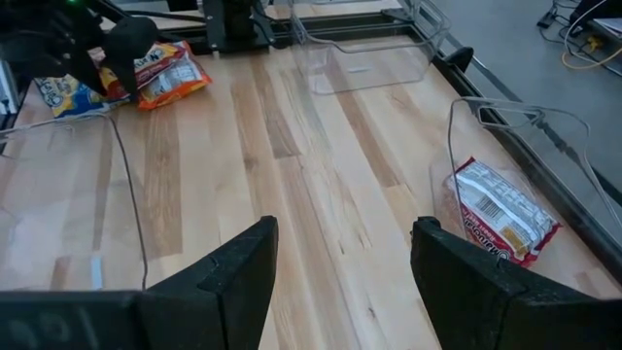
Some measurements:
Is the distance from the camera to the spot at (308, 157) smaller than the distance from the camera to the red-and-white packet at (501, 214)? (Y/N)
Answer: N
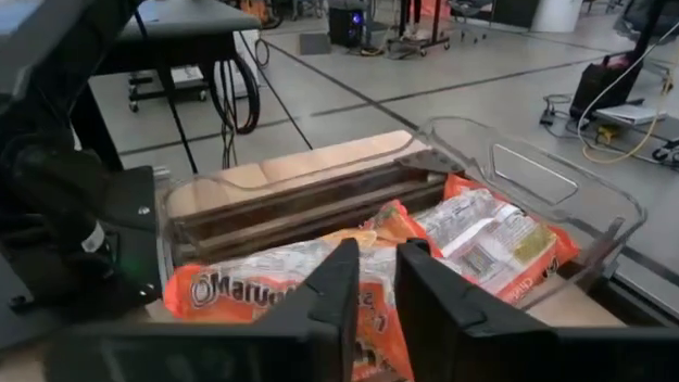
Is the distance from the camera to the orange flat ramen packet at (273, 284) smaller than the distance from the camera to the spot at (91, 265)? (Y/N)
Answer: Y
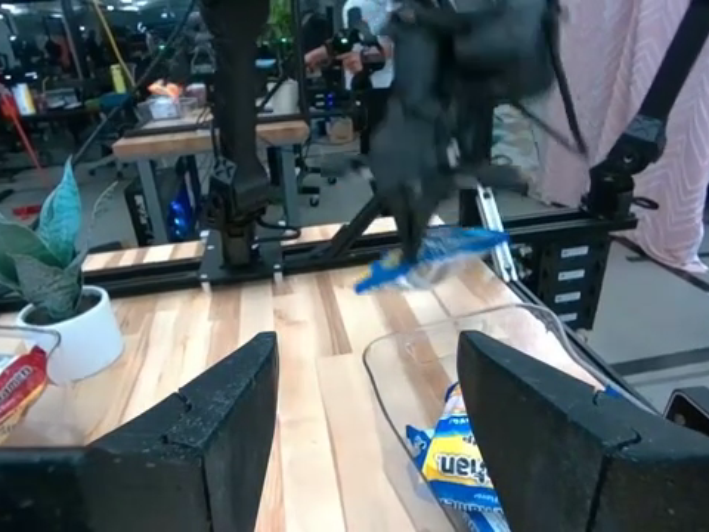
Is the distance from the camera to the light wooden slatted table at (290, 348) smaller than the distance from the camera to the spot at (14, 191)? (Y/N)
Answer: Y
